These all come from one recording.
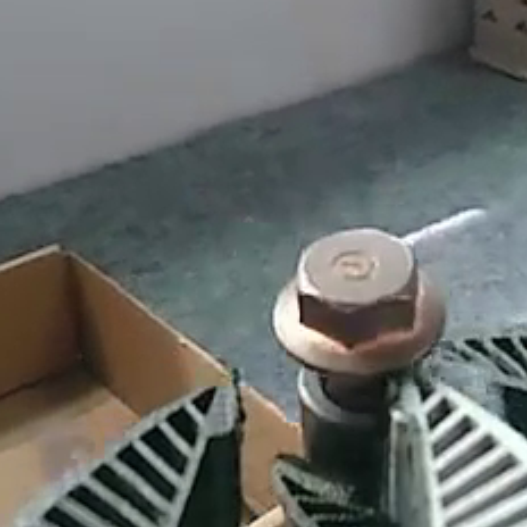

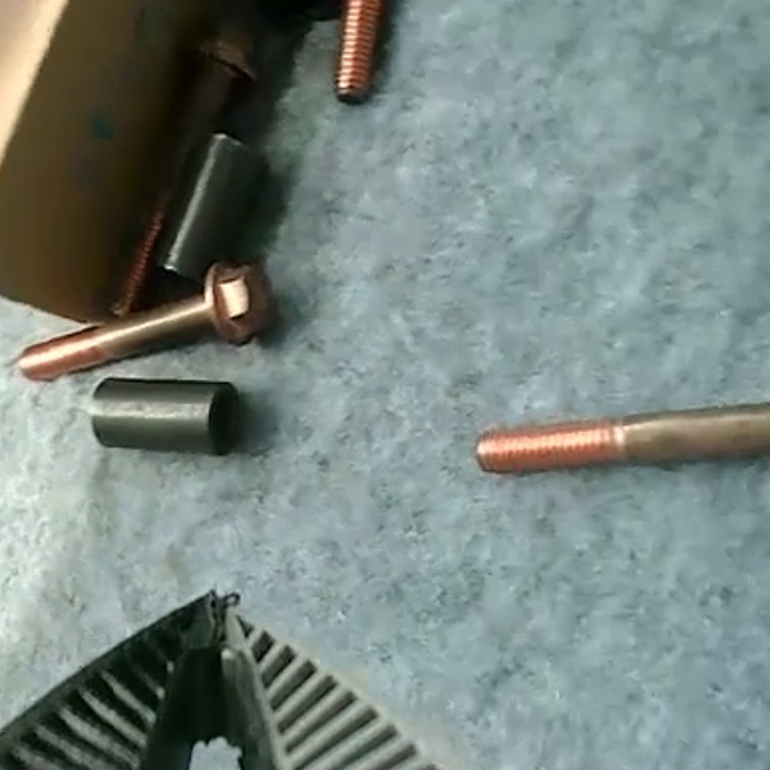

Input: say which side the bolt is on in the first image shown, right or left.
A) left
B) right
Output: B
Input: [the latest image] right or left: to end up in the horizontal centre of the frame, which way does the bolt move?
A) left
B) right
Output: B
